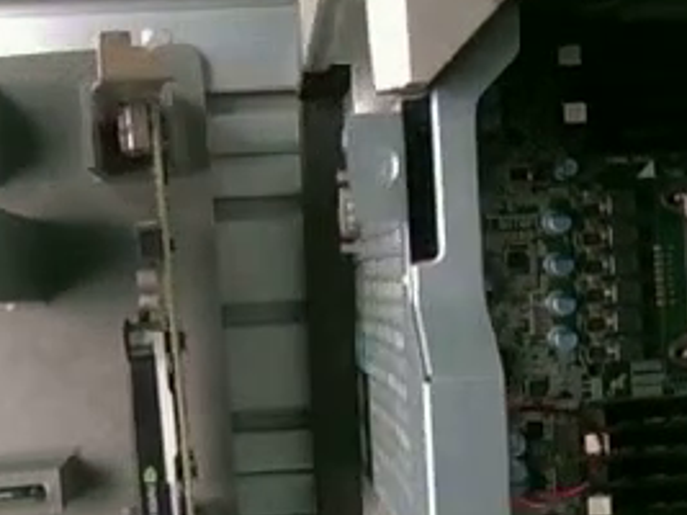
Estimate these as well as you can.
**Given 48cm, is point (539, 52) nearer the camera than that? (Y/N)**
Y

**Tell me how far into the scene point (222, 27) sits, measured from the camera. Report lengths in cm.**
roughly 38.1cm

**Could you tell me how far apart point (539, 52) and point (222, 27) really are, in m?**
roughly 0.117m

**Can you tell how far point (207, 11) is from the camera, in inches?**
roughly 15.0in

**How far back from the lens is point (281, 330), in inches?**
roughly 14.9in

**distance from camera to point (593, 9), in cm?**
roughly 35.4cm

